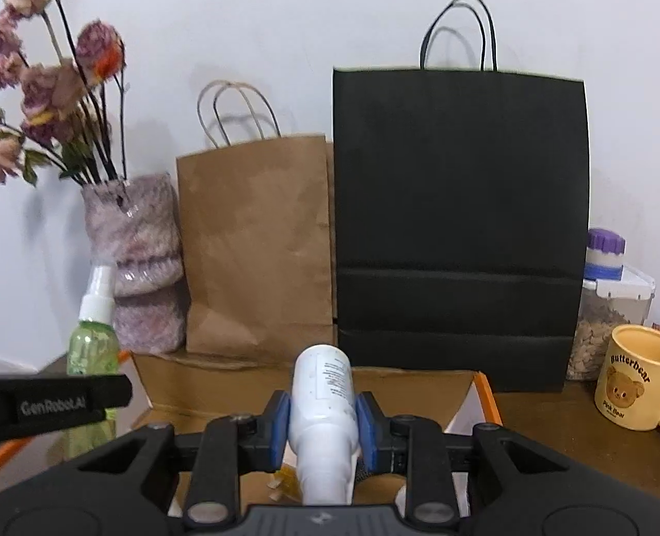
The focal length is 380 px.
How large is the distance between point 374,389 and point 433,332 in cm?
10.5

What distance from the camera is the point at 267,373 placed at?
31.4 centimetres

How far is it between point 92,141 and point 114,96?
149 mm

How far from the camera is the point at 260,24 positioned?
43.0 cm

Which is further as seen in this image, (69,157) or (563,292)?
(69,157)

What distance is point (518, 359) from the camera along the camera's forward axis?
35.4 centimetres

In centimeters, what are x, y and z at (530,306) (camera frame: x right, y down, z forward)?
(19.8, 3.3, 34.1)

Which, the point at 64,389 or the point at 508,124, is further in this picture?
the point at 508,124

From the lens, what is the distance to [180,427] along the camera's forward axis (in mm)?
323

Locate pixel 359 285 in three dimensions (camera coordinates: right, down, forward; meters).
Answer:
(0.029, 0.017, 0.376)

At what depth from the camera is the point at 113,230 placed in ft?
1.35

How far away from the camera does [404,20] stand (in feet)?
1.30

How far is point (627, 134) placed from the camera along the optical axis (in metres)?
0.37

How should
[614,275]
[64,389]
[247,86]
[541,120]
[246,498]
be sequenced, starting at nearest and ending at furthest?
[64,389] < [246,498] < [541,120] < [614,275] < [247,86]

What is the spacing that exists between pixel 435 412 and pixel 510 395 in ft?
0.40

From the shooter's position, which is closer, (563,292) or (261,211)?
(563,292)

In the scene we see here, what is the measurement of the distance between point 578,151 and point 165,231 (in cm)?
47.3

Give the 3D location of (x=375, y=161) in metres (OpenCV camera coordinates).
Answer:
(0.043, -0.100, 0.349)

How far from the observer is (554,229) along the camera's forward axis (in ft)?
1.05

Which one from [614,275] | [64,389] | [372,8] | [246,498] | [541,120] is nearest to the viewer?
[64,389]

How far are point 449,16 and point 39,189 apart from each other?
743 mm

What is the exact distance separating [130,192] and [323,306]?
267mm

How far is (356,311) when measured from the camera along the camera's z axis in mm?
383
